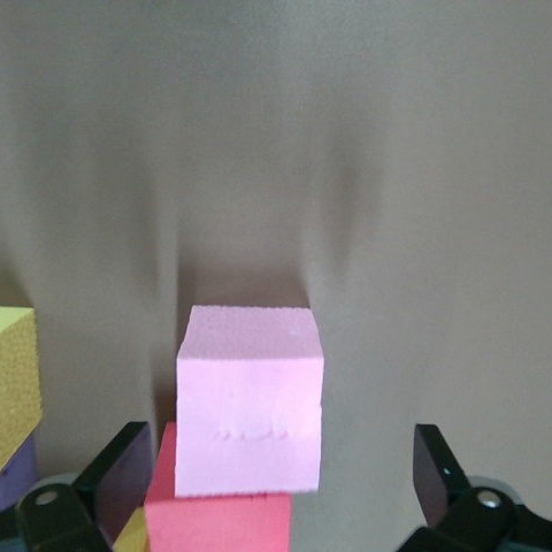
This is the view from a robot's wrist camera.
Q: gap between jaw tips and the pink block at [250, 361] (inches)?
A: Something like 1.4 inches.
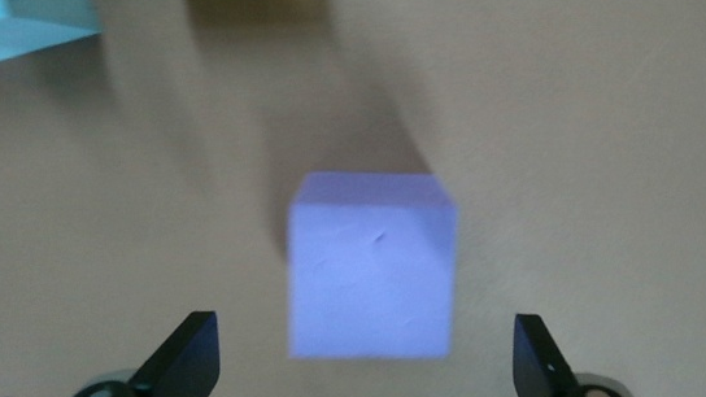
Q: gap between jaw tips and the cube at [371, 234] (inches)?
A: Something like 1.5 inches.
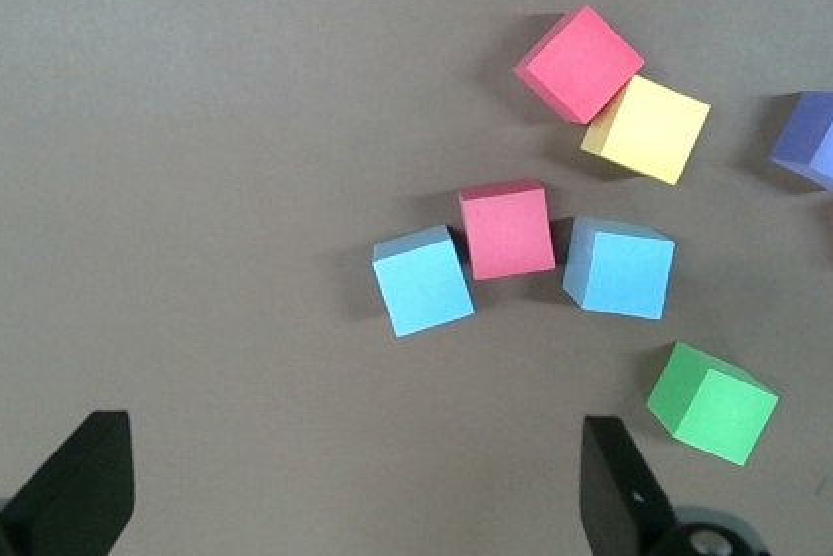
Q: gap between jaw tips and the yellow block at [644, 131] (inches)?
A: Something like 17.1 inches.
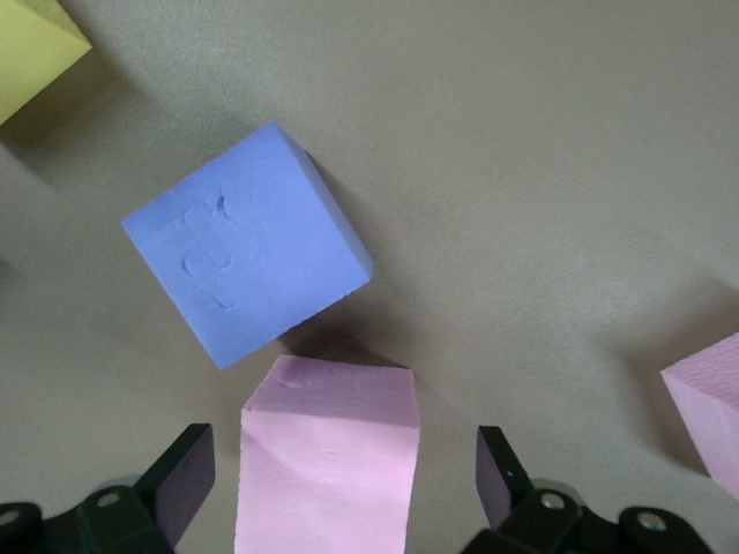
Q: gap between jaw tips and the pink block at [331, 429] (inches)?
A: Something like 0.8 inches.
